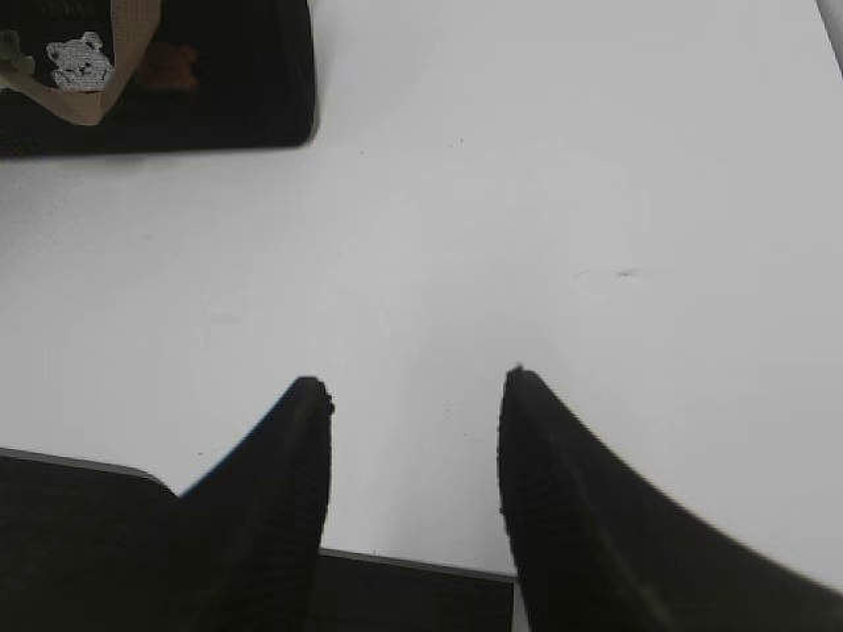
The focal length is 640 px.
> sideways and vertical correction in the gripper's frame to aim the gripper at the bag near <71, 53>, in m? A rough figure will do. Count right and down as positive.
-0.20, -0.04
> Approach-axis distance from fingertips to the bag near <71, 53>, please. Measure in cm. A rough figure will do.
31
